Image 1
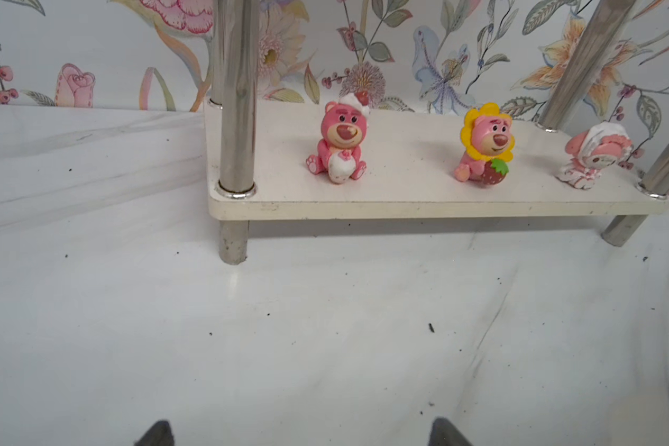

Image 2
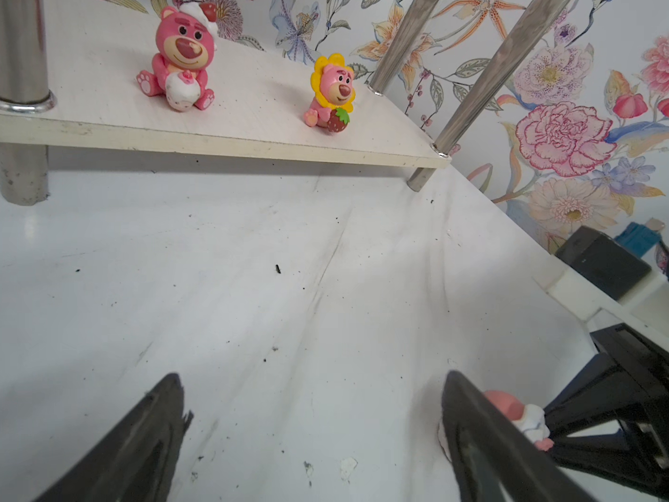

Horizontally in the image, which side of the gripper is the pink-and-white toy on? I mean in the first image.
right
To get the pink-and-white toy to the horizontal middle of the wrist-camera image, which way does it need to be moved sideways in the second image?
right
